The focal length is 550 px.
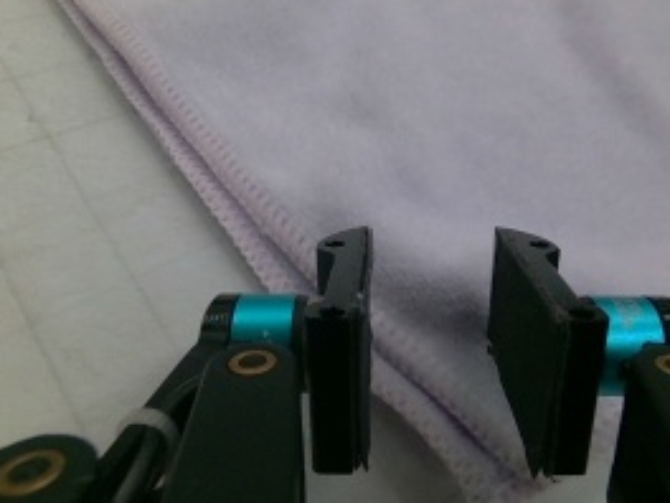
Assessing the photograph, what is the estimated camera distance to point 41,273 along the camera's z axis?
0.12 meters

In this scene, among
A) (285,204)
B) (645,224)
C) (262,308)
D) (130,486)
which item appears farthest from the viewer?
(645,224)

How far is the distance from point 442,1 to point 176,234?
13.2 cm

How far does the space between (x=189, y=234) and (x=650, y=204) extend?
131 millimetres

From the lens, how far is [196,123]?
5.28 inches

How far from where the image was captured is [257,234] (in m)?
0.11

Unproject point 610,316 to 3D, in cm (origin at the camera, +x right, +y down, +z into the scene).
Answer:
(3.9, 0.9, 7.6)

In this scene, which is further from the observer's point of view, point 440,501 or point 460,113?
point 460,113

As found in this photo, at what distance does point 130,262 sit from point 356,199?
5.1cm

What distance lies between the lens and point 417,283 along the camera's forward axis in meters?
0.11

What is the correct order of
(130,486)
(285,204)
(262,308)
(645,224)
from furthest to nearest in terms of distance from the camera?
(645,224) → (285,204) → (262,308) → (130,486)

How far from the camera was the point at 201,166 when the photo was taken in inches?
5.24

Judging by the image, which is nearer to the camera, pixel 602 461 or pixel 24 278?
pixel 602 461

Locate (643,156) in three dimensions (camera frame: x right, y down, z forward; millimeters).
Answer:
(99, -31, 169)

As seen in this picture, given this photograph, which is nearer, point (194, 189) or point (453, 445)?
point (453, 445)

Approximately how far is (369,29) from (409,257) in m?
0.10

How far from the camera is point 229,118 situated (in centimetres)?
13.7

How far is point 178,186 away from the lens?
0.14m

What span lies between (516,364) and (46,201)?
10.7 cm

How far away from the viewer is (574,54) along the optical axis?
192mm

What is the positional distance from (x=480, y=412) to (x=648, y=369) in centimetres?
3.4

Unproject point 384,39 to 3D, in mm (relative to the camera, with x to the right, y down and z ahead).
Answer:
(16, -68, 175)

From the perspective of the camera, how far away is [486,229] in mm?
130
